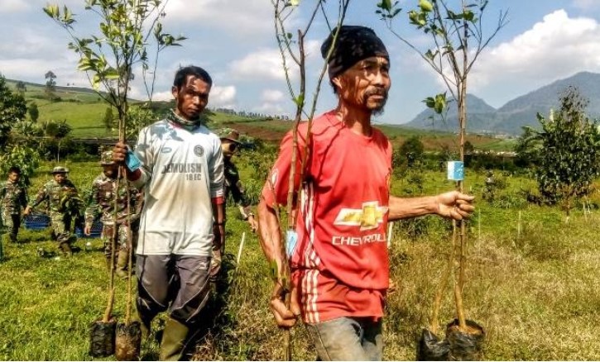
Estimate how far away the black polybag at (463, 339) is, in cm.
322.9
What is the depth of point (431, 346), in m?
3.268
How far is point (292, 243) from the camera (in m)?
2.057
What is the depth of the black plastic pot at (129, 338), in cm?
379.5
